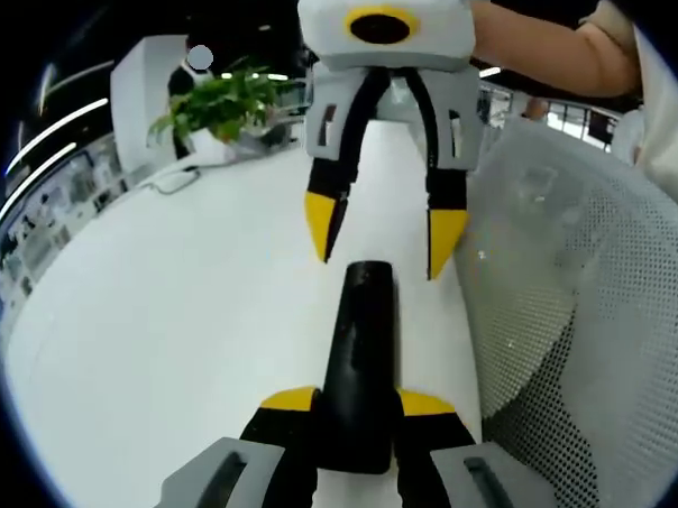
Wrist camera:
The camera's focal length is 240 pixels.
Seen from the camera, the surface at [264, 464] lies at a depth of 45 millimetres.
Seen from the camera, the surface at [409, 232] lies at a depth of 251 millimetres.
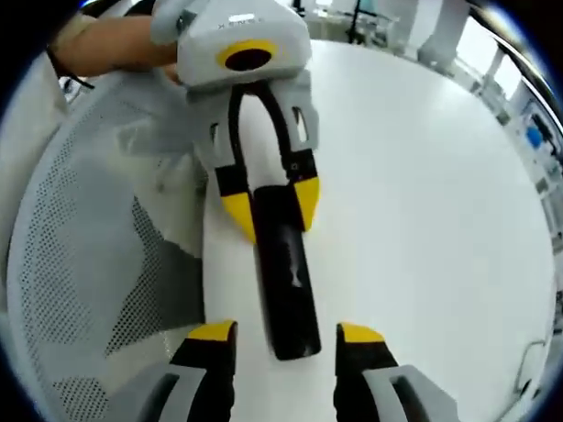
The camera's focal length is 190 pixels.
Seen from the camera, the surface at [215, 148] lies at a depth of 133 millimetres.
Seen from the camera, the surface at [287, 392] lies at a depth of 114 millimetres.
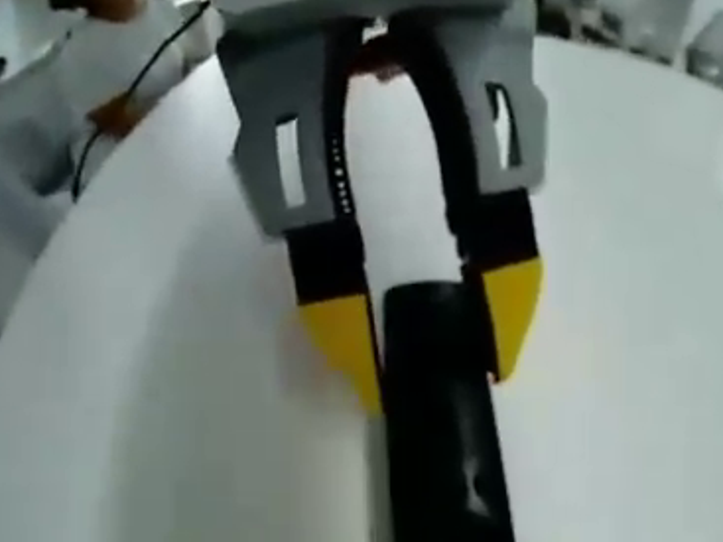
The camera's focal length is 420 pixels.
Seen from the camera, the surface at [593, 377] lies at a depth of 163 millimetres.
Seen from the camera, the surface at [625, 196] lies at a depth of 259 millimetres.
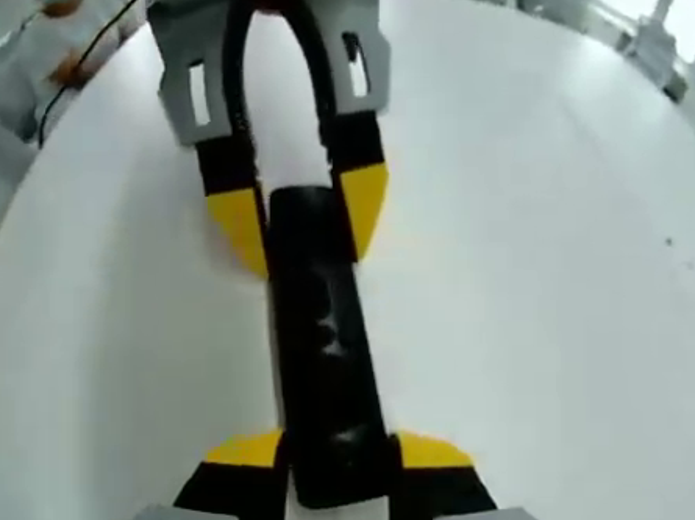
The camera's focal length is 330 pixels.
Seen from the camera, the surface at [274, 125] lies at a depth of 226 millimetres.
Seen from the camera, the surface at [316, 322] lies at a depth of 125 millimetres.
